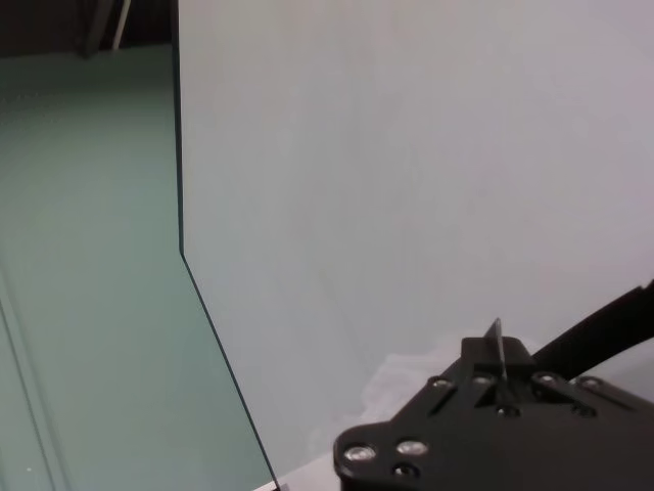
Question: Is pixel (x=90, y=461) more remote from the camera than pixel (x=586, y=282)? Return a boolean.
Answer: true

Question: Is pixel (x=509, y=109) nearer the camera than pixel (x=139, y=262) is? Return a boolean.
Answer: true

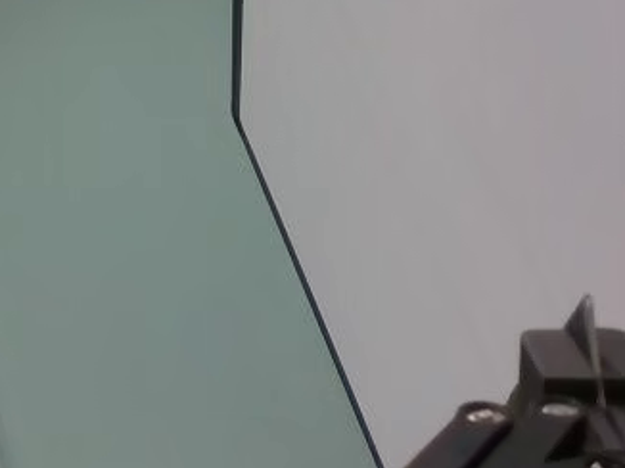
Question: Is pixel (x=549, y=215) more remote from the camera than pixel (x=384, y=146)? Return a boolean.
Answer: false

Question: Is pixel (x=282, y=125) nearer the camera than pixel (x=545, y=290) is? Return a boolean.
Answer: false

